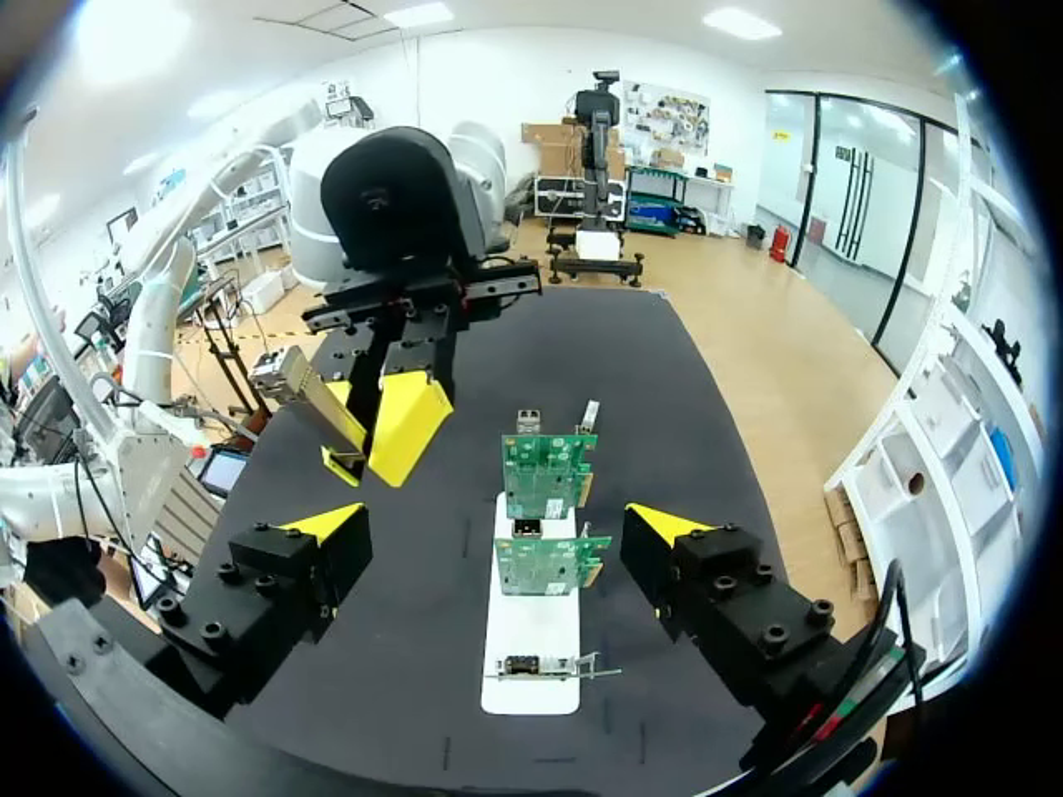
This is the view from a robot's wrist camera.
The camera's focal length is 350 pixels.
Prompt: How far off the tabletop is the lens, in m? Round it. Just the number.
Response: 0.33

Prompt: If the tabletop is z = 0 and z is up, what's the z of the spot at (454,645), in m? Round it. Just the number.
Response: 0.00

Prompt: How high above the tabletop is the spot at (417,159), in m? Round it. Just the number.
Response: 0.32

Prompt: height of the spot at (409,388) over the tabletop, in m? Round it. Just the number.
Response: 0.25

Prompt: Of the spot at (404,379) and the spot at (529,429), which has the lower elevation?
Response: spot at (529,429)

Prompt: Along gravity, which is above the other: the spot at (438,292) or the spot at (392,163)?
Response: spot at (392,163)

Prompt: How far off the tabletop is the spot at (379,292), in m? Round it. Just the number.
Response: 0.25

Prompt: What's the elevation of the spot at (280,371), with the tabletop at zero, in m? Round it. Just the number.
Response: 0.28

